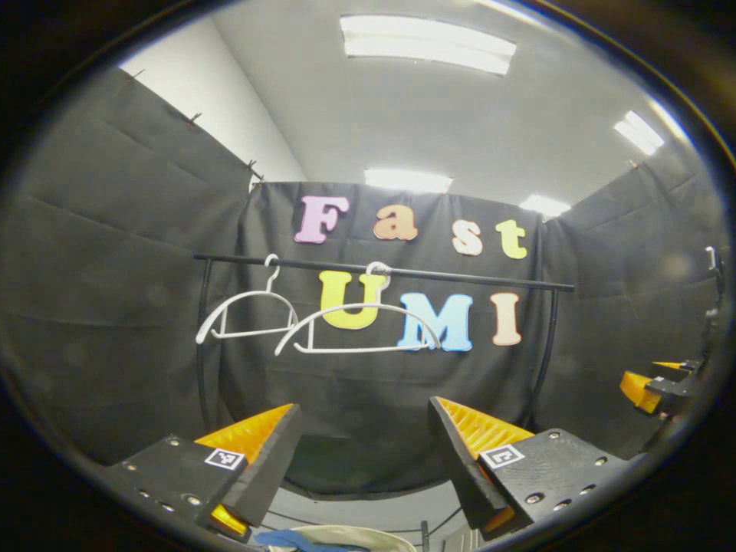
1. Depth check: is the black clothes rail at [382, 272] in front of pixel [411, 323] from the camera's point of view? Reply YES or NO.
YES
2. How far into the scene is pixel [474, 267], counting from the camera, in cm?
123.1cm
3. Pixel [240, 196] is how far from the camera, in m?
1.323m
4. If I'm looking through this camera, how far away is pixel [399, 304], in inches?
47.0in
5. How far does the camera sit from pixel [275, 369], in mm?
1025mm
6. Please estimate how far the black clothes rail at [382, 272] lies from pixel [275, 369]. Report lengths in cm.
85.5cm
